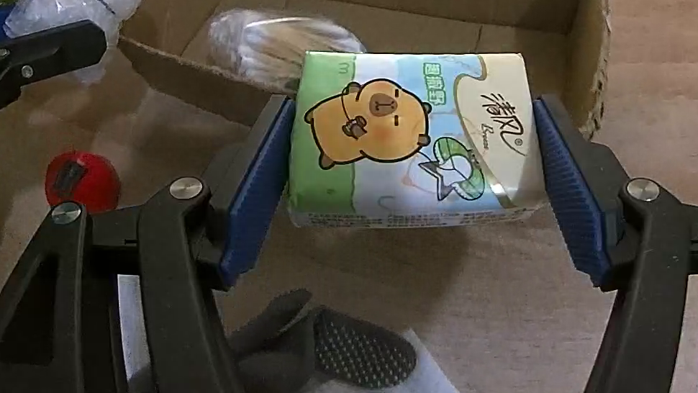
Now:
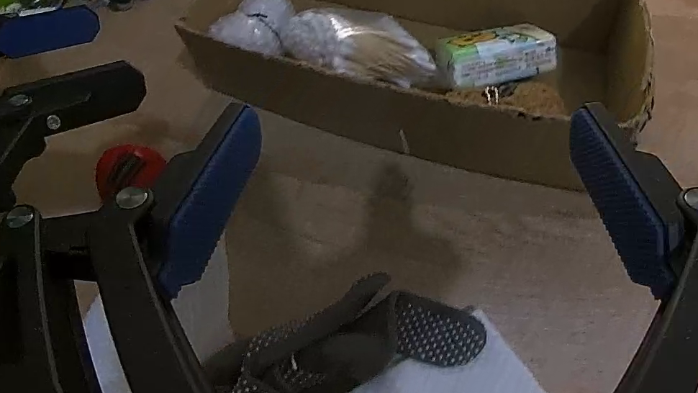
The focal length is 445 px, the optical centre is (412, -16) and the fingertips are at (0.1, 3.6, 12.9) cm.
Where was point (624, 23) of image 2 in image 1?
[586, 0]
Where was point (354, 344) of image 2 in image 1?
[271, 363]
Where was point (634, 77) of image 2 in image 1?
[590, 62]
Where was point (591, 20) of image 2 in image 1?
out of view
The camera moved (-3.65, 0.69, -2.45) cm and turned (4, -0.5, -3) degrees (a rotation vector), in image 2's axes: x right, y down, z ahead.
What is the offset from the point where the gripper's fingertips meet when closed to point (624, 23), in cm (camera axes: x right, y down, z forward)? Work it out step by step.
Match in image 1: (586, 0)
Lens distortion: too large to triangulate
Depth ≈ 25.0 cm
Right of the camera ≈ 13.0 cm
Down from the camera ≈ 2.4 cm
From the fingertips = (right, down, depth) − fingertips = (13.0, 2.4, 25.0) − (0.1, 3.6, 12.9) = (12.9, -1.2, 12.1) cm
Between the fingers? no
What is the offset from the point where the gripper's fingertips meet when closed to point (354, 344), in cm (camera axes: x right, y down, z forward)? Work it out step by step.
Match in image 1: (271, 363)
Lens distortion: too large to triangulate
Depth ≈ 12.5 cm
Right of the camera ≈ -2.2 cm
Down from the camera ≈ 13.5 cm
From the fingertips = (right, down, depth) − fingertips = (-2.2, 13.5, 12.5) − (0.1, 3.6, 12.9) = (-2.3, 9.9, -0.4) cm
Between the fingers? no
